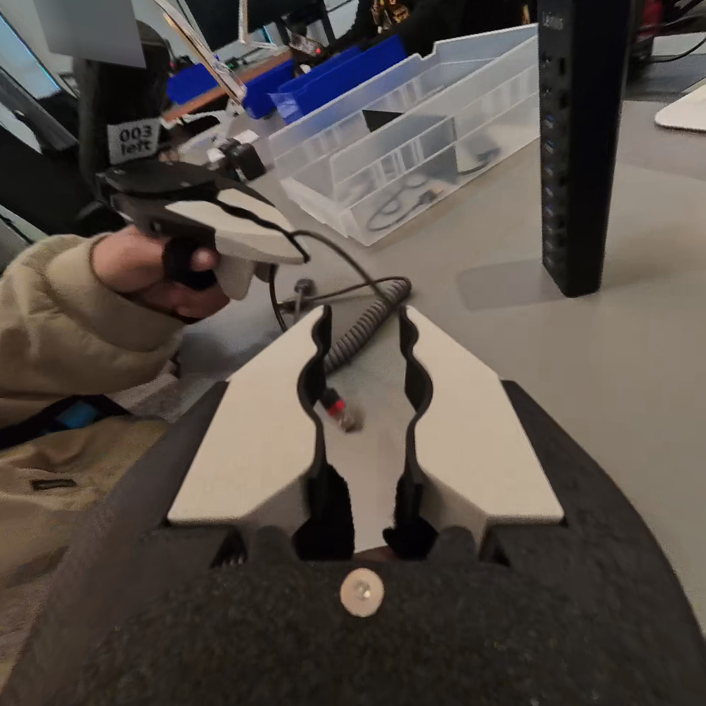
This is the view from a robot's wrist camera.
For this photo, is the point at (86, 86) or the point at (311, 22) closer to the camera?
The point at (86, 86)
By what amount is the point at (594, 222) deeper than the point at (308, 370)?
4.1 inches
I'd like the distance from the camera to the point at (264, 484).
2.7 inches
